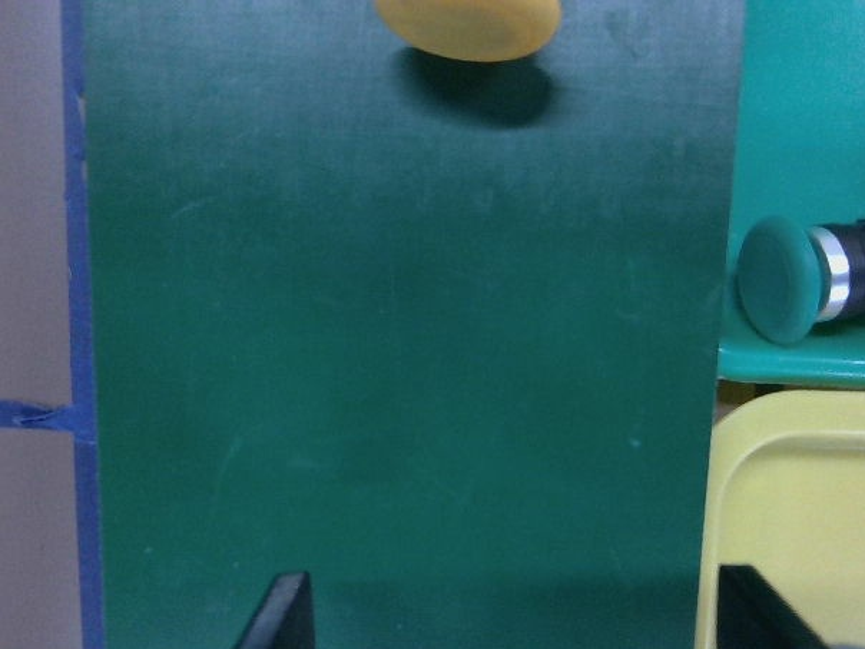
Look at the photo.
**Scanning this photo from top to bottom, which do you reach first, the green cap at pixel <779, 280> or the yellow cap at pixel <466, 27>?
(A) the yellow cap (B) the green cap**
(A)

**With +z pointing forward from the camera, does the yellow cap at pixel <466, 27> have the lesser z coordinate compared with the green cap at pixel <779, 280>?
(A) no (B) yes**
(B)

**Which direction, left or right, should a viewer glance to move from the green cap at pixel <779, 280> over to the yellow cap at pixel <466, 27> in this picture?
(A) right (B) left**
(B)

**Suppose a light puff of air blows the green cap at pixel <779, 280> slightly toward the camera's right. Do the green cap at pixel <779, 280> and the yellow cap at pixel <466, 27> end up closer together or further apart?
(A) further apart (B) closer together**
(A)

